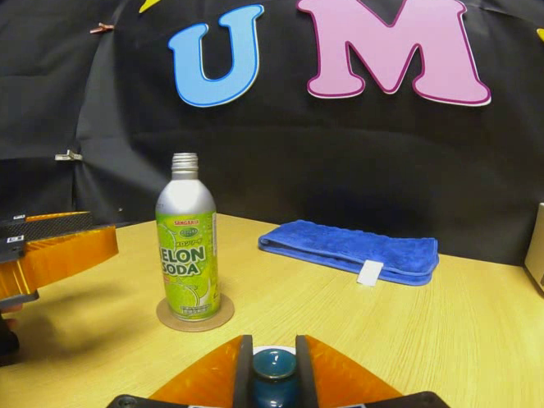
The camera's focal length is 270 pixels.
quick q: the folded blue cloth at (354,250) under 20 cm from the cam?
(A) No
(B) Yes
A
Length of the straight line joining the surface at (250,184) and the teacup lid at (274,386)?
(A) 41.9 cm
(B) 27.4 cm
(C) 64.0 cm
C
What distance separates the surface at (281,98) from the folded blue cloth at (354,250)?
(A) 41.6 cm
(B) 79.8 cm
A
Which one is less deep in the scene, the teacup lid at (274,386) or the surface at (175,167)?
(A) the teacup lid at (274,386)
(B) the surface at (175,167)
A
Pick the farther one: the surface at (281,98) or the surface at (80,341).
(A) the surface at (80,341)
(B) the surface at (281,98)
B
